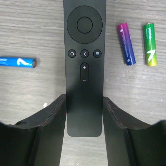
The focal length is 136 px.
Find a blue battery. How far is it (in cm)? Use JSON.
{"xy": [15, 62], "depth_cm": 14.4}
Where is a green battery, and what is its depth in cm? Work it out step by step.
Location: (149, 44)
Edge pixels: (148, 23), (151, 66)
Apparent size = √((151 - 148)² + (66 - 23)²) = 43 px
True size ≈ 4.3 cm
Distance = focal length × true size / apparent size = 136 × 4.3 / 43 = 13.6 cm
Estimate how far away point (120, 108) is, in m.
0.164
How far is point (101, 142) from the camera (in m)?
0.177
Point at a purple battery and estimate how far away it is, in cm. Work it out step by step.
Location: (126, 43)
Edge pixels: (121, 23), (131, 65)
Apparent size = √((131 - 121)² + (65 - 23)²) = 43 px
True size ≈ 4.3 cm
Distance = focal length × true size / apparent size = 136 × 4.3 / 43 = 13.6 cm
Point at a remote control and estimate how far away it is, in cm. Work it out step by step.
Location: (83, 69)
Edge pixels: (65, 68), (103, 68)
Apparent size = 103 - 65 = 38 px
True size ≈ 3.6 cm
Distance = focal length × true size / apparent size = 136 × 3.6 / 38 = 12.9 cm
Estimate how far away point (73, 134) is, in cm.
15.1
